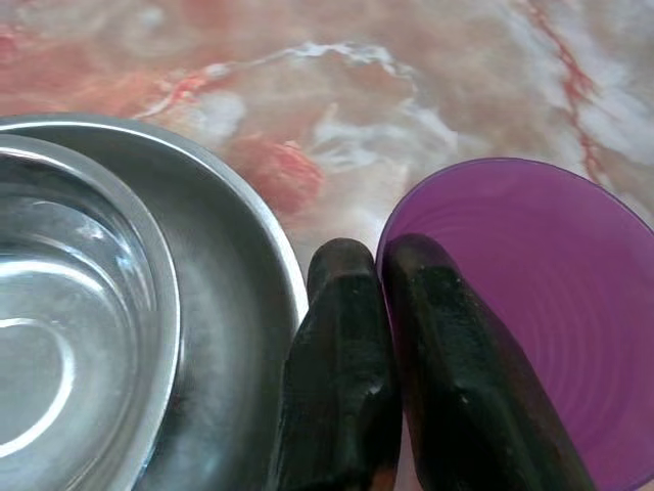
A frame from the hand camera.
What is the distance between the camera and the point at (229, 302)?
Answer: About 16.1cm.
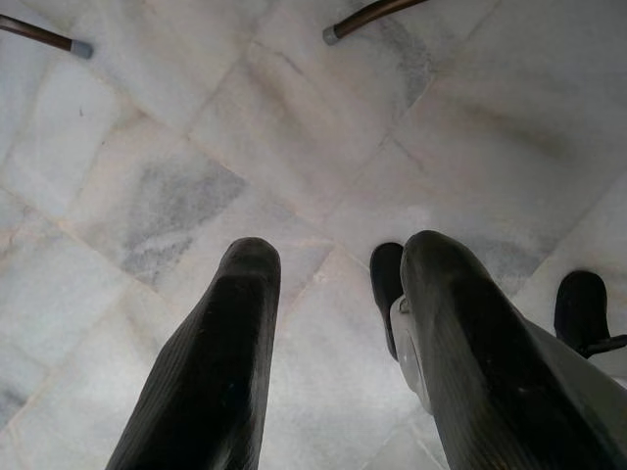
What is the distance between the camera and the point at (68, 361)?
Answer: About 69.3cm.
